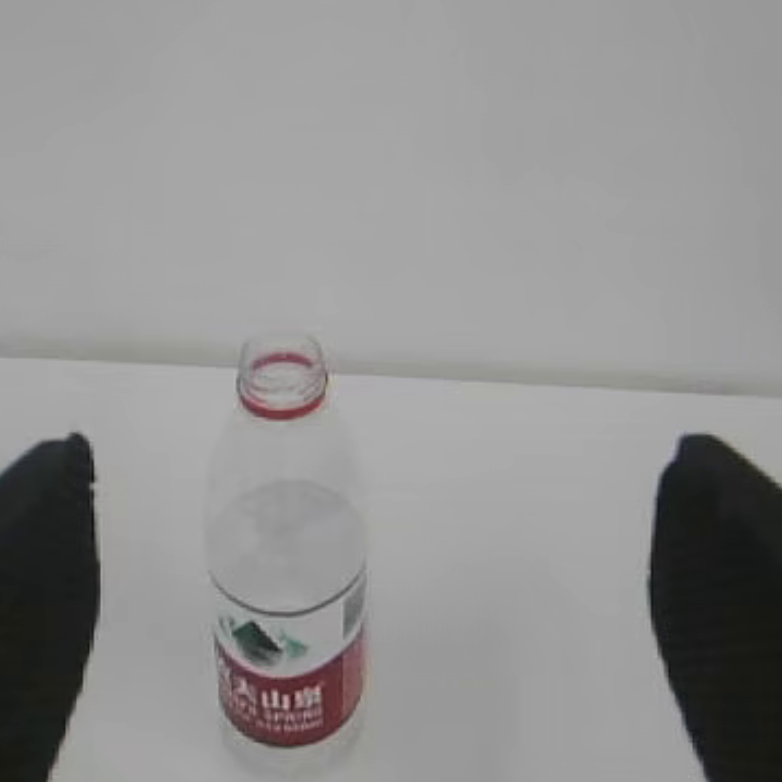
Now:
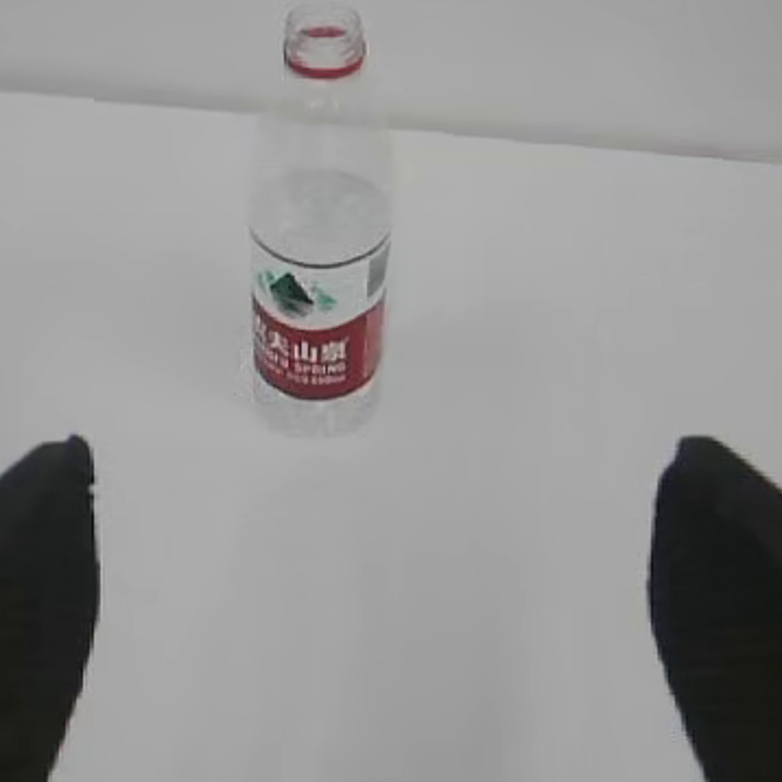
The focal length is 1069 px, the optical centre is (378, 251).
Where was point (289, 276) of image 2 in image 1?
[254, 624]
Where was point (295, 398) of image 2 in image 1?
[268, 746]
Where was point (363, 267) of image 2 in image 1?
[337, 608]
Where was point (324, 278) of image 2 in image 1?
[293, 625]
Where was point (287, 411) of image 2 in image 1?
[260, 755]
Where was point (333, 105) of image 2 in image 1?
[293, 445]
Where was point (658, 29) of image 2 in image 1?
[639, 272]
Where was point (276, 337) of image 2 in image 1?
[242, 683]
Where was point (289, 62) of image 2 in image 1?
[245, 402]
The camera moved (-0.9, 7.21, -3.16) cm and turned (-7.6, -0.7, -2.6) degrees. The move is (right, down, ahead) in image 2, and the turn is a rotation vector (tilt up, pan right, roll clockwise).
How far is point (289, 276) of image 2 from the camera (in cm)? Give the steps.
Match in image 1: (254, 624)
Lens distortion: small
Corrected for the turn = (254, 624) rotated by (7.6, 0.7, 2.6) degrees = (258, 465)
Shift in y = 465 - 276 = 189 px
Pixels from centre = 465 - 251 = 214 px
Depth = (focal length · move down - pixels from centre · move ahead) / shift = (1069 · 7.21 - 214 · (-3.16)) / 189 = (7707.49 - (-676.24)) / 189 = 8383.73 / 189 = 44.4 cm
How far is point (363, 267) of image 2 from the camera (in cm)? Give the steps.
Match in image 1: (337, 608)
Lens distortion: small
Corrected for the turn = (337, 608) rotated by (7.6, 0.7, 2.6) degrees = (339, 454)
Shift in y = 454 - 267 = 187 px
Pixels from centre = 454 - 251 = 203 px
Depth = (focal length · move down - pixels from centre · move ahead) / shift = (1069 · 7.21 - 203 · (-3.16)) / 187 = (7707.49 - (-641.48)) / 187 = 8348.97 / 187 = 44.6 cm
